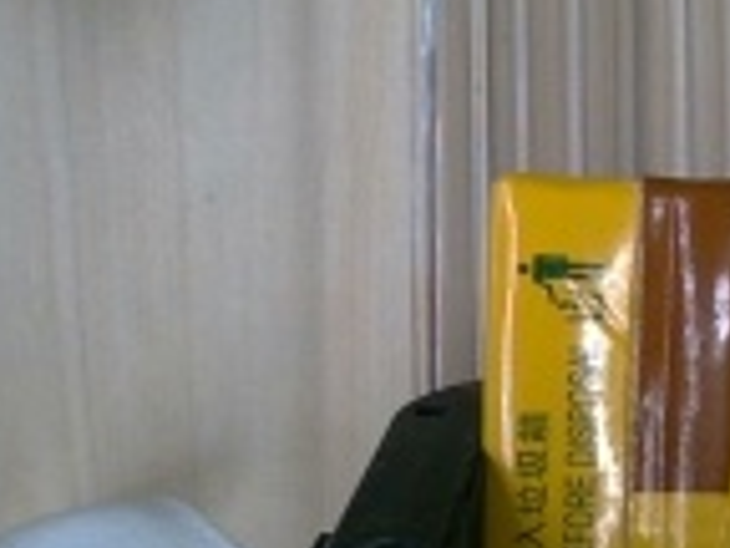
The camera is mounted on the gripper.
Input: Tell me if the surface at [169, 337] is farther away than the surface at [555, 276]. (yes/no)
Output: Yes.
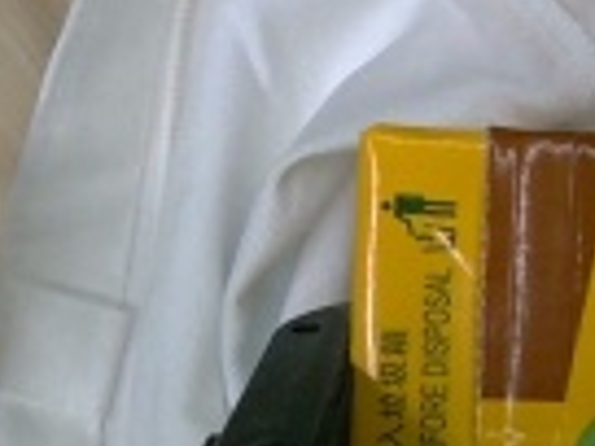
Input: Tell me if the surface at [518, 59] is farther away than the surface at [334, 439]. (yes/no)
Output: Yes.
